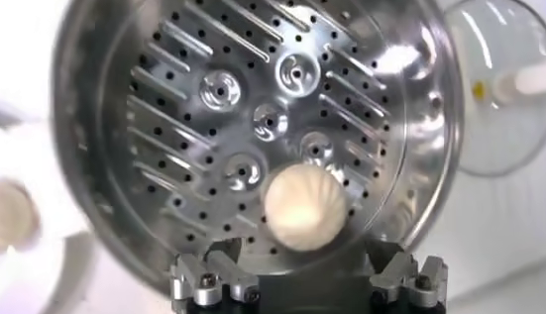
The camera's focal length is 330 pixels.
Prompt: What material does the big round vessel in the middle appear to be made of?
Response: Shiny metal, probably stainless steel

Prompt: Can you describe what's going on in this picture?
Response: A wrist camera looks down into a round, shiny steamer with a perforated base, where a single pale bun-like item sits near the lower edge. The gripper's dark and silver jaws show at the bottom of the view. A clear round lid lies on the white surface to the right, and a blurry white object with a pale round item is at the left.

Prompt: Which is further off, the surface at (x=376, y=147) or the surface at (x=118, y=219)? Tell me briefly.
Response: I think the surface at (x=376, y=147).

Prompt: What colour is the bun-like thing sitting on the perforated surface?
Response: It is a creamy off-white.

